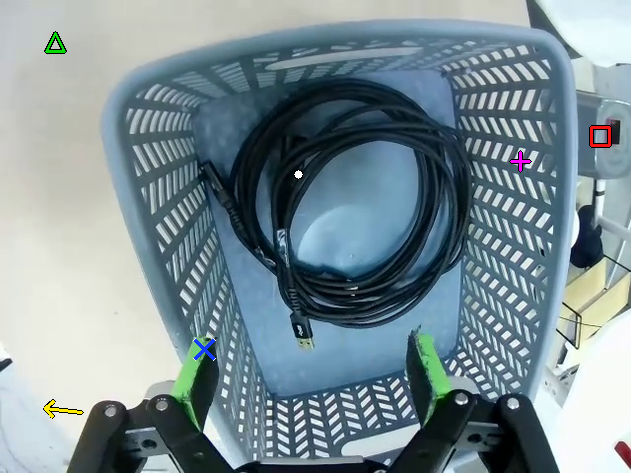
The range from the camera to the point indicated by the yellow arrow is 315mm.
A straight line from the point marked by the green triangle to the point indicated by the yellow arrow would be 405mm long.
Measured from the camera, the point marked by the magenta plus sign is 194mm away.
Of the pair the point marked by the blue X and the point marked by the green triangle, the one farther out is the point marked by the green triangle.
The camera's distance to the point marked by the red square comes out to 788mm.
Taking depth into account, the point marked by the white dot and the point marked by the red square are 1061mm apart.
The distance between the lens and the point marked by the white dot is 249mm.
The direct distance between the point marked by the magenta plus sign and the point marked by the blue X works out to 205mm.
